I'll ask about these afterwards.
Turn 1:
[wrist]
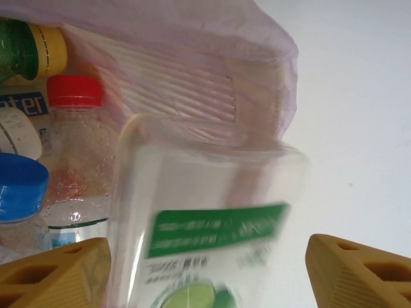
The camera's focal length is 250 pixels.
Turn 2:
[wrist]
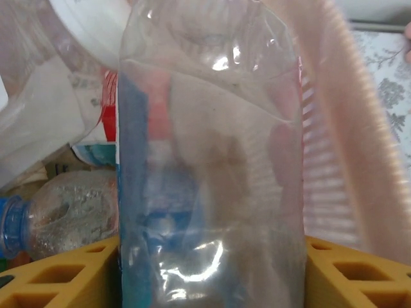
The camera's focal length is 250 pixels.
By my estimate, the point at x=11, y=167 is 125 mm from the camera.
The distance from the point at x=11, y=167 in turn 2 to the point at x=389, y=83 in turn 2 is 567 mm.
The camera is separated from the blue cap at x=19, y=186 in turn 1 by 104 mm.
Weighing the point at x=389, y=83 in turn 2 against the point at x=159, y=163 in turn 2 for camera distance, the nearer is the point at x=159, y=163 in turn 2.
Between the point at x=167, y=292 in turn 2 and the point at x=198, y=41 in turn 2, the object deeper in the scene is the point at x=198, y=41 in turn 2.
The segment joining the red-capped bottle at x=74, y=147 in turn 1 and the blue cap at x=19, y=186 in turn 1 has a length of 71 mm.
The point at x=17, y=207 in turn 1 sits 105 mm from the camera.
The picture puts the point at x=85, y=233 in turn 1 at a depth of 154 mm.
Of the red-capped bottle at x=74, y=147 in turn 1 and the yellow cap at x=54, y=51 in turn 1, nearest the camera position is the yellow cap.
